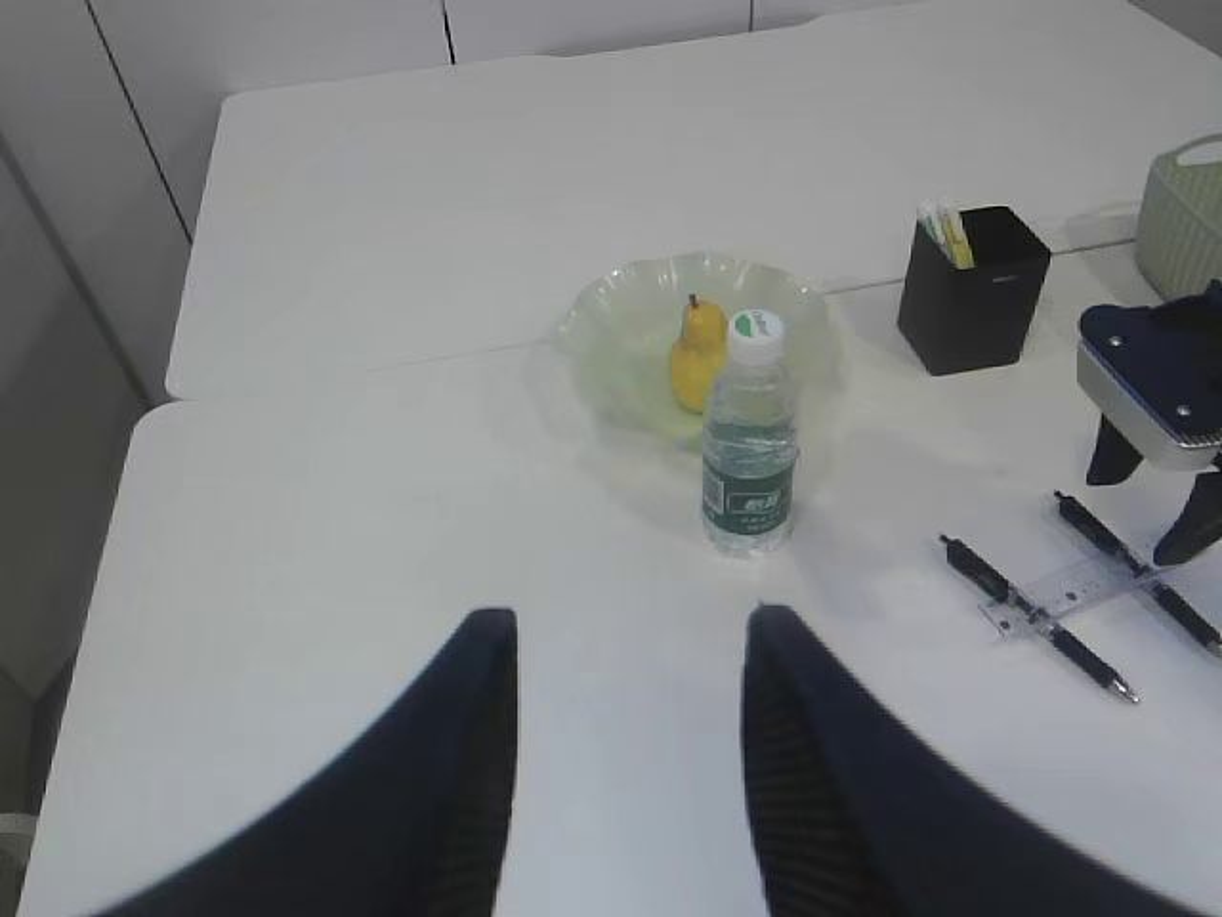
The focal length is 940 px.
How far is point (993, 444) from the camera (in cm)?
69.0
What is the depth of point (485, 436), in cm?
72.6
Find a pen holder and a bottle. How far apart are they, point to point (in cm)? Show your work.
Pen holder: pixel (965, 319), depth ≈ 70.9 cm
Bottle: pixel (749, 411), depth ≈ 54.1 cm
Offset across the image ≈ 19.9 cm
Depth offset = 70.9 − 54.1 = 16.8 cm
Total distance = √(offset across the image² + depth offset²) = √(19.9² + 16.8²) = 26.0 cm
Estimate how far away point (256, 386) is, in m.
0.79
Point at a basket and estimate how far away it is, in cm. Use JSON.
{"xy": [1180, 205], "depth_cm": 74.9}
